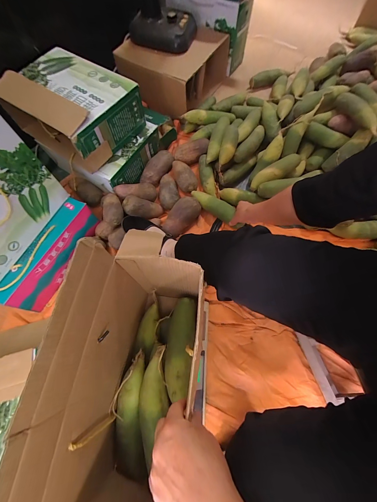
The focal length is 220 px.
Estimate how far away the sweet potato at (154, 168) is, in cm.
80.6
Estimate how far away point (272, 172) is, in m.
0.72
